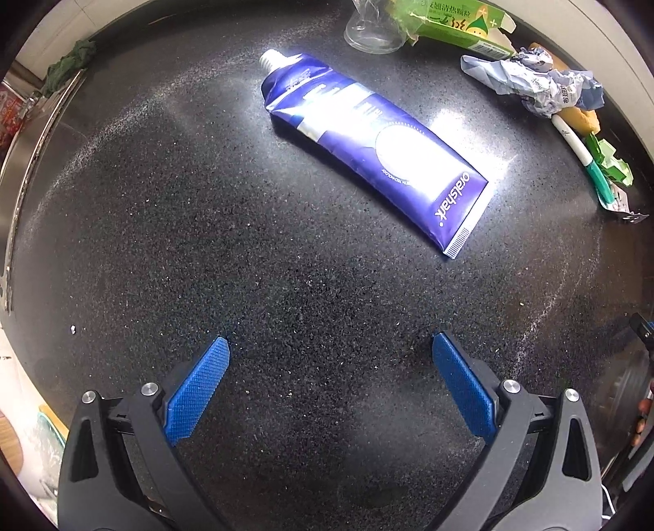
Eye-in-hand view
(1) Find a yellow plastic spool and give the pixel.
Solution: not in view
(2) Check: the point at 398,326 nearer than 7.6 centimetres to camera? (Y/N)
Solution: N
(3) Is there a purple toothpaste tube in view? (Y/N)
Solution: Y
